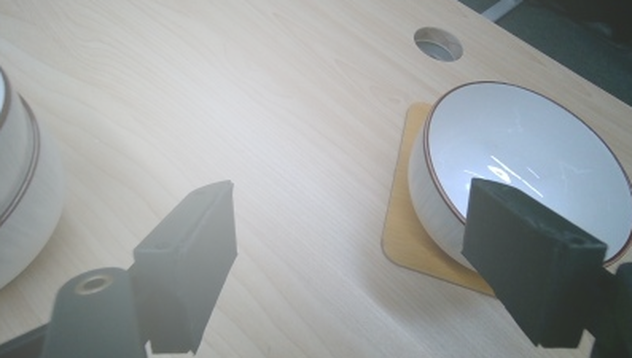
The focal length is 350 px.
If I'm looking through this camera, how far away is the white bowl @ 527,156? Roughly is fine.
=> 216 millimetres
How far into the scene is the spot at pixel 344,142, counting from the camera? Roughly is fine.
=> 250 millimetres
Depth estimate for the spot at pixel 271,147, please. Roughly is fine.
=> 237 millimetres
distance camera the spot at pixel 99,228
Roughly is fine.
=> 191 millimetres
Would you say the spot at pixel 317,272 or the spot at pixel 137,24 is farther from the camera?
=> the spot at pixel 137,24
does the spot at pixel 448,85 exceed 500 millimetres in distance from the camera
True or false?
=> false
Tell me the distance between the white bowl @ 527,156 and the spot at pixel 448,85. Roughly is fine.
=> 111 millimetres
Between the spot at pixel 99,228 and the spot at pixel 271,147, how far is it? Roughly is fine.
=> 111 millimetres
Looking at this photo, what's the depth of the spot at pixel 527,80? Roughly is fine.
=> 325 millimetres
